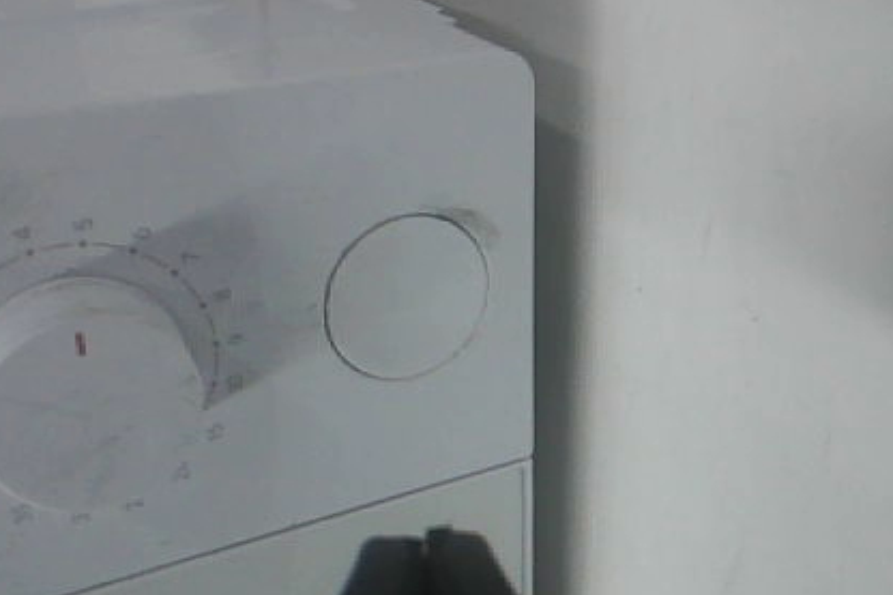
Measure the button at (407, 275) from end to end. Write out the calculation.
Actual size ≈ 3.4 cm
Edge pixels: (407, 215), (407, 379)
Apparent size = 379 − 215 = 164 px
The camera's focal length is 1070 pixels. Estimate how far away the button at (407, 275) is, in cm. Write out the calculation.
Depth = focal length × actual size ÷ apparent size = 1070 × 3.4 ÷ 164 = 22.2 cm
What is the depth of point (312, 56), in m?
0.200
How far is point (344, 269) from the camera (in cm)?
20.3
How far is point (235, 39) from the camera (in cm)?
21.7
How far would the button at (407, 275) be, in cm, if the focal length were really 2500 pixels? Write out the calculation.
Depth = focal length × actual size ÷ apparent size = 2500 × 3.4 ÷ 164 = 51.8 cm
